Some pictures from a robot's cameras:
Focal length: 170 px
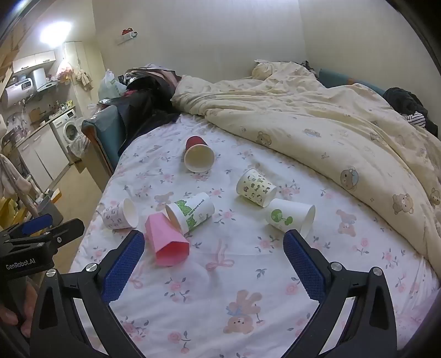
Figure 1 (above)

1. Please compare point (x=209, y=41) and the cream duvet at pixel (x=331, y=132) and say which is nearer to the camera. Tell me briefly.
The cream duvet at pixel (x=331, y=132), I think.
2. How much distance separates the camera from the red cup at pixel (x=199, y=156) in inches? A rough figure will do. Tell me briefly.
19 inches.
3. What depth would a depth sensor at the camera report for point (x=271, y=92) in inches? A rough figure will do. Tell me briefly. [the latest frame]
34 inches from the camera.
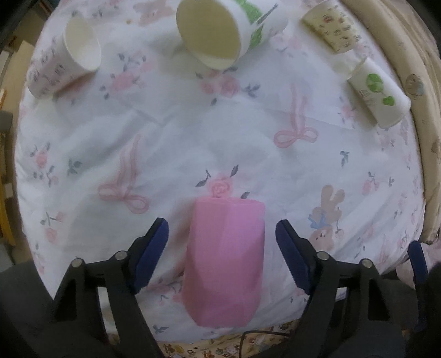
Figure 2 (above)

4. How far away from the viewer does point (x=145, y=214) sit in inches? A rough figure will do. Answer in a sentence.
It's about 5 inches away.
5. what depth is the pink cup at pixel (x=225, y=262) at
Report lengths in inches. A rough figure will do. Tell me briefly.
Roughly 4 inches.
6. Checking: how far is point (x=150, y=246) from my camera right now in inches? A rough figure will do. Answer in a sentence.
It's 3 inches away.
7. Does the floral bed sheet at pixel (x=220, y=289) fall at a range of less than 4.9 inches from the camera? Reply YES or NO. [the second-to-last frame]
NO
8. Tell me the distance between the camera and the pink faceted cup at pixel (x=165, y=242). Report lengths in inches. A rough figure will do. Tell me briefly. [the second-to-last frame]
About 10 inches.
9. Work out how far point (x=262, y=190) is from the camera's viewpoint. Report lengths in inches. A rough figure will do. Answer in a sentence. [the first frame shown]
The depth is 13 inches.
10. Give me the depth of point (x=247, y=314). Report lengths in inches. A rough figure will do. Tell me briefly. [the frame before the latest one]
Depth: 8 inches.
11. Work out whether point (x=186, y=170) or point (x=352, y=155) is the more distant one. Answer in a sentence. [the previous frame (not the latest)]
The more distant is point (x=186, y=170).
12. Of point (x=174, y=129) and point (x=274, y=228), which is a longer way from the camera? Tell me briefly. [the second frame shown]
Looks like point (x=274, y=228).
